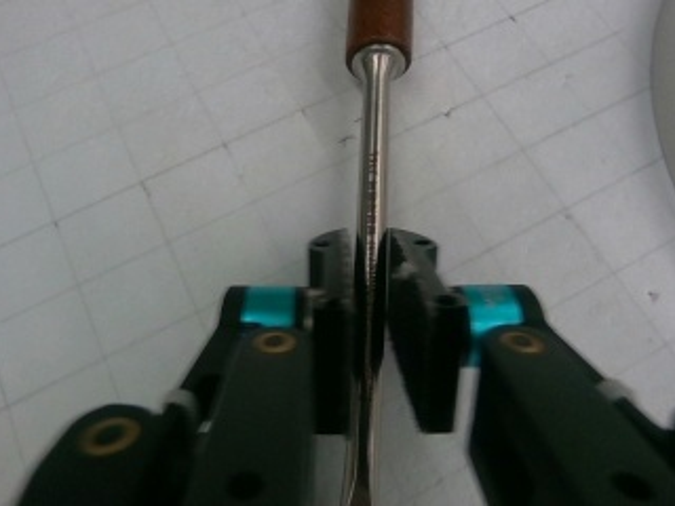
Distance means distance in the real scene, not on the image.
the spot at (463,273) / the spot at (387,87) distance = 48mm
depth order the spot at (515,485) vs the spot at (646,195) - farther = the spot at (646,195)
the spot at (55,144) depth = 123mm
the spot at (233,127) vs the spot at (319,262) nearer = the spot at (319,262)
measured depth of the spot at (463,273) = 115mm
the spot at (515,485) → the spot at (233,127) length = 106mm
